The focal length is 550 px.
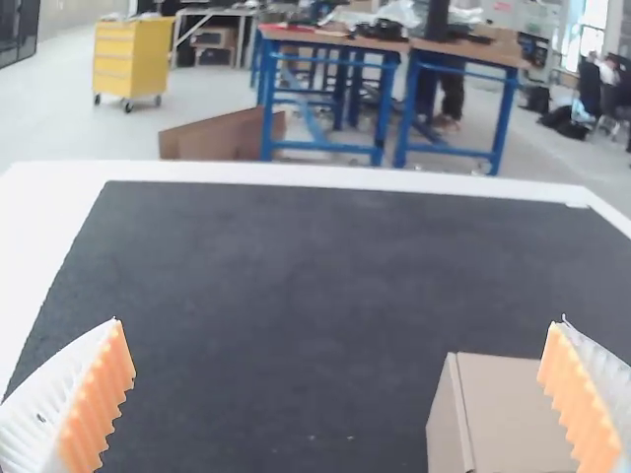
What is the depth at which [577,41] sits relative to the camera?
6571 mm

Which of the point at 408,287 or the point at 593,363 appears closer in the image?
the point at 593,363

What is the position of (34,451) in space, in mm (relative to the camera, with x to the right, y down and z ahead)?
(-55, 37, 76)

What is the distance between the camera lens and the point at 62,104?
4.24m

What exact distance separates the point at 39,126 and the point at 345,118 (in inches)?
98.67

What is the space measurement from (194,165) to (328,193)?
0.891 ft

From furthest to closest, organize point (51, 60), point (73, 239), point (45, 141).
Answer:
1. point (51, 60)
2. point (45, 141)
3. point (73, 239)

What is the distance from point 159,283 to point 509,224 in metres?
0.61

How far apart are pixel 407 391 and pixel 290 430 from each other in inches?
4.88

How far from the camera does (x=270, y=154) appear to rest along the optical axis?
300.4 centimetres

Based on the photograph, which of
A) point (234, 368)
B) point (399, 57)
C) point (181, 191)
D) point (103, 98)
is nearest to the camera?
point (234, 368)

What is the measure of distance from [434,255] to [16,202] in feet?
2.25

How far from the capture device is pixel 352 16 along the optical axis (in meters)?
3.00

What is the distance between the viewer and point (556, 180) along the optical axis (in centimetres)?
394.8

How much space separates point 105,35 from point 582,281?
4369 millimetres

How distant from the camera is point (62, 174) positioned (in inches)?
34.85

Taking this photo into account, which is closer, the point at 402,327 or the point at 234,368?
the point at 234,368

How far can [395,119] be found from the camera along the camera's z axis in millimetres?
3929

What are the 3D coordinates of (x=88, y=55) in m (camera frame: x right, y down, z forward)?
(-3.511, -2.657, 6.372)

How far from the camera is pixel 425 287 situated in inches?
26.94

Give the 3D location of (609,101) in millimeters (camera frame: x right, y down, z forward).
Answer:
(3139, -1692, 5394)

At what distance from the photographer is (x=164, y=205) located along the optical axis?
0.81 m

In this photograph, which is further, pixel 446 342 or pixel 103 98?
pixel 103 98
